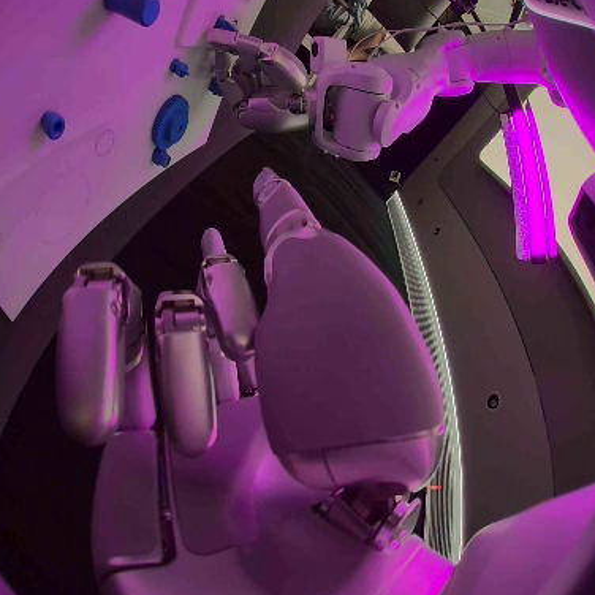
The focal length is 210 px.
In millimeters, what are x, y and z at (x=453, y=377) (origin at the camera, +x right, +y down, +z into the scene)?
(1017, 432, 1173)

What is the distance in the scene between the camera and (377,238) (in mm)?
2032

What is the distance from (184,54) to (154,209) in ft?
0.77

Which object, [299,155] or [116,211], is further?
[299,155]

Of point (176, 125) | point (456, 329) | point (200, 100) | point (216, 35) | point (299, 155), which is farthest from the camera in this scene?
point (299, 155)

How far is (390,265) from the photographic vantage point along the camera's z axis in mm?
1944

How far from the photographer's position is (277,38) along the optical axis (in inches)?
12.55

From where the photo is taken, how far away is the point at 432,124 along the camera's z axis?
2155 mm

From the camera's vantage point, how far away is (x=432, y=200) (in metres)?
2.02

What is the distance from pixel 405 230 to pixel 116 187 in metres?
2.56

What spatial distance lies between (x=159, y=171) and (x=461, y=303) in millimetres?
1806

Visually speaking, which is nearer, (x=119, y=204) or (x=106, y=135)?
(x=106, y=135)

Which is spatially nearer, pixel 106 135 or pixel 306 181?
pixel 106 135

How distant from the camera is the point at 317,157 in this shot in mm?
1948

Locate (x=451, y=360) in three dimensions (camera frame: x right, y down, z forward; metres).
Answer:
(1.045, 0.355, 1.236)

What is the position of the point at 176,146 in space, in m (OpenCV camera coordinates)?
(-0.181, -0.182, 0.255)

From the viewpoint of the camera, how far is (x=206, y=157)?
0.42 meters

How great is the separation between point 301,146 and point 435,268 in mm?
1525

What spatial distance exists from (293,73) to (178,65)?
0.408 ft

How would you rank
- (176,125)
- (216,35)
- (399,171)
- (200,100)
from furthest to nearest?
1. (399,171)
2. (200,100)
3. (176,125)
4. (216,35)

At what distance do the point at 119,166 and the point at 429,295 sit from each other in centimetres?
195.8

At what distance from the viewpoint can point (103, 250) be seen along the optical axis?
0.22 m

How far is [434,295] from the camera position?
1587 mm
